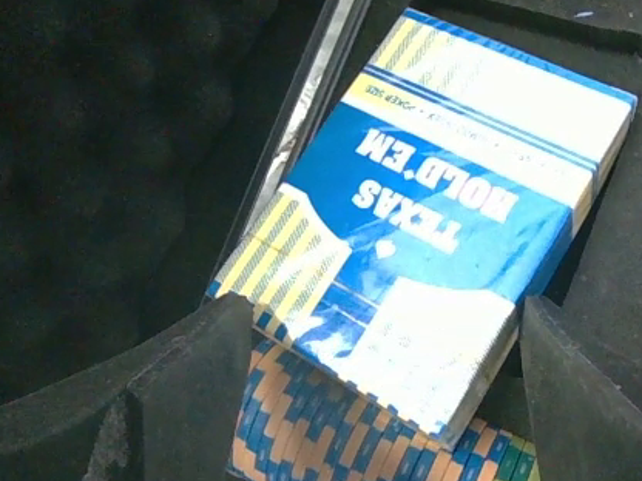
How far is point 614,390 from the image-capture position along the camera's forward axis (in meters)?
0.087

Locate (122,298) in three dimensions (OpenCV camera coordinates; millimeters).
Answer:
(-51, 15, 183)

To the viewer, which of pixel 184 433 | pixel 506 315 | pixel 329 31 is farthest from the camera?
pixel 329 31

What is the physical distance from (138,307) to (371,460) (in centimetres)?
7.6

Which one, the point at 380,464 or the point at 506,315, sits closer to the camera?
the point at 506,315

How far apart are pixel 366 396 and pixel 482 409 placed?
1.60 inches

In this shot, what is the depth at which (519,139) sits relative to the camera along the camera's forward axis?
144 mm

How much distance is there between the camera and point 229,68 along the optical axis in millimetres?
186

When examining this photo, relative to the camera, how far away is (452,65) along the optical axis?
0.514ft

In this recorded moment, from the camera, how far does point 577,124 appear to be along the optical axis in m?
0.142

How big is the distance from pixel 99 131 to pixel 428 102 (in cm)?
7.8

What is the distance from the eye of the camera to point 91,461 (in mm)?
81

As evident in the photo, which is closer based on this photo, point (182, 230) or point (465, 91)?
point (465, 91)

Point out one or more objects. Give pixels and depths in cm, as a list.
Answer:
- tilted blue-white card deck (451, 199): 14.4 cm

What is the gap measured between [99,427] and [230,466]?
9.5cm

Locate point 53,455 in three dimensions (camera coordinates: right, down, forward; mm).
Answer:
(-27, 22, 73)

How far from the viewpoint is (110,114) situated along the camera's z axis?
16.5cm

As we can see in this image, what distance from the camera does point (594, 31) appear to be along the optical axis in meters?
0.164
